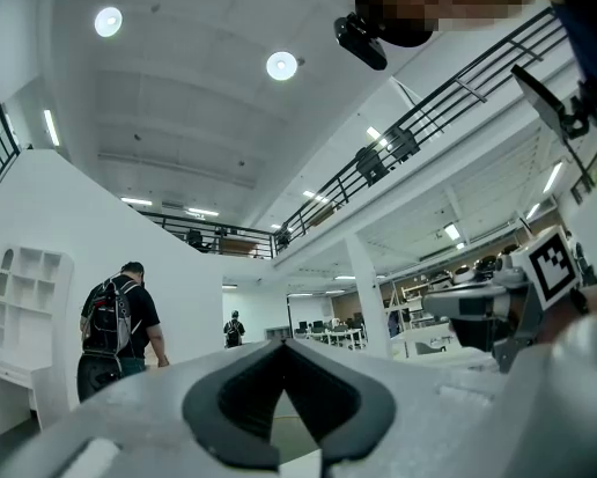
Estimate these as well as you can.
estimated 3D distance, the point at (329, 252) to the point at (293, 98) ... 12.4 ft
measured depth of the point at (251, 138) ... 14.6 ft
3D dist the point at (304, 153) to the point at (251, 138) ... 5.5 ft
straight-line distance the point at (287, 141) to the point at (370, 329) ... 16.1 ft
the point at (410, 184) depth value ... 6.8 ft
depth to the point at (287, 141) ... 15.4 ft
measured depth of the point at (370, 329) ... 7.1 ft
